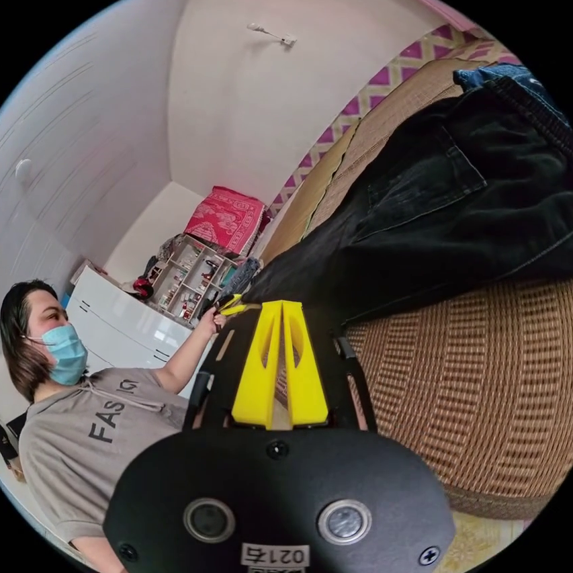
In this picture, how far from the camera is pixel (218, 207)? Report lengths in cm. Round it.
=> ~316 cm
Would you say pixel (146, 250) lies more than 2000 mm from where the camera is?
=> Yes
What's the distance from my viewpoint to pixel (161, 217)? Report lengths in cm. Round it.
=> ~333 cm
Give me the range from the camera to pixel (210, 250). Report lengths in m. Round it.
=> ~3.33 m
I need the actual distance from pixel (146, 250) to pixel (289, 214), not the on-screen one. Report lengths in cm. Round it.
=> ~307 cm
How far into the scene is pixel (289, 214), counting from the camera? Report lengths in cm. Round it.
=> ~171 cm
